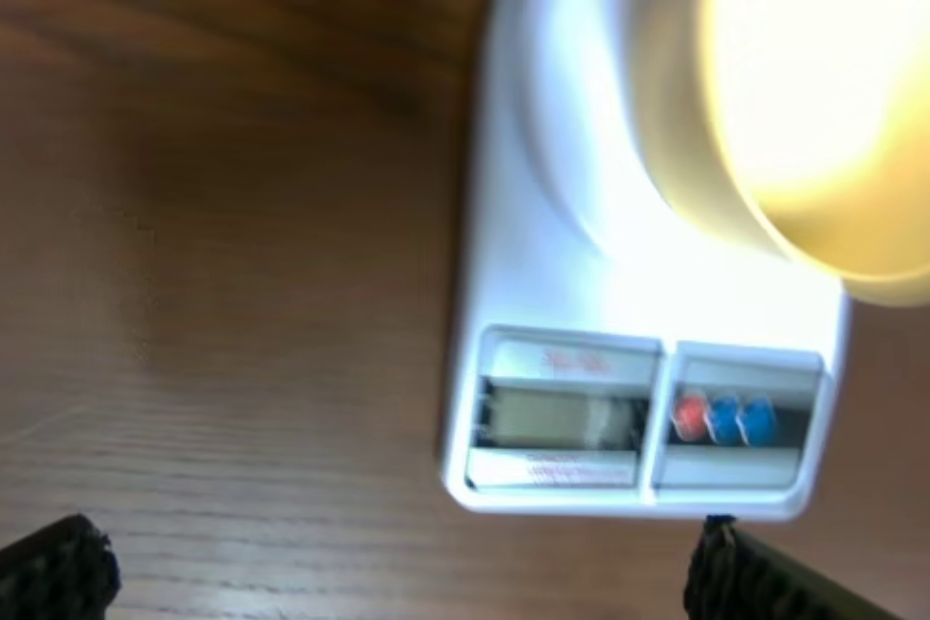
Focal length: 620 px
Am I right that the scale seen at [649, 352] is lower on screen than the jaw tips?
No.
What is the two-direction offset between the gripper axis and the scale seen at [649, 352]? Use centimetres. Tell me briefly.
Move 8.5 centimeters right and 2.6 centimeters down.
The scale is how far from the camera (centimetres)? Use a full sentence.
By my estimate, the scale is 21.5 centimeters from the camera.
